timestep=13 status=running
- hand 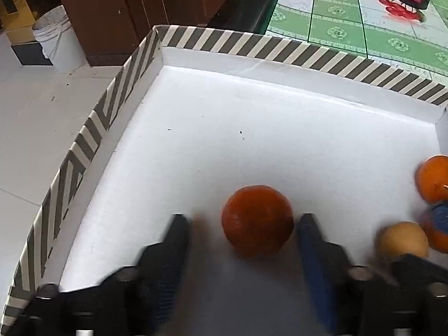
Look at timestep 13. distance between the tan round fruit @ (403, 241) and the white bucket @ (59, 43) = 176.1 cm.
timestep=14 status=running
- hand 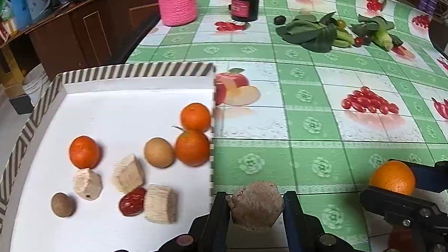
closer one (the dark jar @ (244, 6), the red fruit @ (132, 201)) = The red fruit.
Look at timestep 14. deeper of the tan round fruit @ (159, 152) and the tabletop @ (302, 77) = The tabletop.
